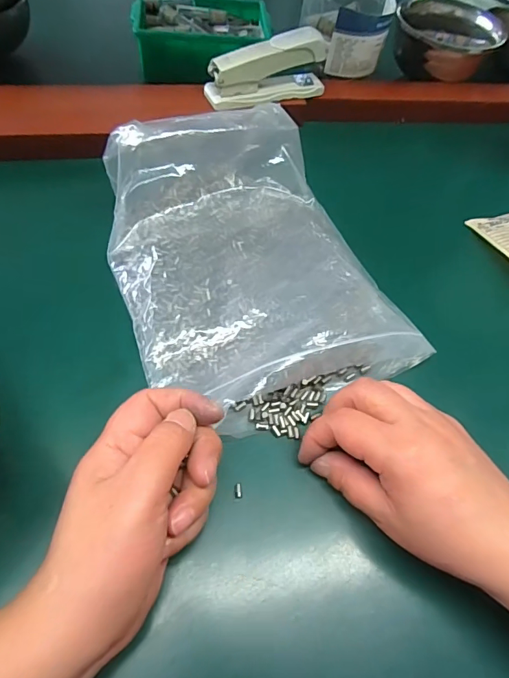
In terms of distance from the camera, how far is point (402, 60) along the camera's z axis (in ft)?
1.749

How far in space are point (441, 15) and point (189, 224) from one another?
42.7cm

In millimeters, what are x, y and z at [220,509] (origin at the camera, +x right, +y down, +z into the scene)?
(-19, 97, 252)

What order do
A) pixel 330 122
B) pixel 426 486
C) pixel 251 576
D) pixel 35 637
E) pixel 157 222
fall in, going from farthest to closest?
1. pixel 330 122
2. pixel 157 222
3. pixel 251 576
4. pixel 426 486
5. pixel 35 637

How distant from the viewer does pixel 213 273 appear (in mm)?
345

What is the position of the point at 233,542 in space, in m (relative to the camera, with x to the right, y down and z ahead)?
(-0.012, 0.112, 0.244)

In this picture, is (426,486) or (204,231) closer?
(426,486)

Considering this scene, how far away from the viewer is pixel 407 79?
548mm

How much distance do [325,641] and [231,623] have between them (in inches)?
1.92

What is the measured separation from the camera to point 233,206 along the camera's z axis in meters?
0.379

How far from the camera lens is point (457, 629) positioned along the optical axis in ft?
0.752

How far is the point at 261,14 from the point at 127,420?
0.513m

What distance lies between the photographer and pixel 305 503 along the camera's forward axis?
0.857 ft

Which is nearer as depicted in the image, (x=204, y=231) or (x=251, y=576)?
(x=251, y=576)

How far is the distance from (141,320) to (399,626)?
0.234m

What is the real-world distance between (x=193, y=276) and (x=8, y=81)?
0.386 meters

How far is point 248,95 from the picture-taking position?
0.437 m

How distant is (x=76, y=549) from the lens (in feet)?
0.586

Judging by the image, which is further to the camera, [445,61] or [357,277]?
[445,61]

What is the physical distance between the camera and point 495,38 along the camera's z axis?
0.512m

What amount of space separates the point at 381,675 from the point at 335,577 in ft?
0.152

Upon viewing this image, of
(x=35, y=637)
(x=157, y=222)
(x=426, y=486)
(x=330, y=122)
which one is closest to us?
(x=35, y=637)

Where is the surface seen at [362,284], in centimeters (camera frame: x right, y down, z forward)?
(8.5, -4.2, 34.5)
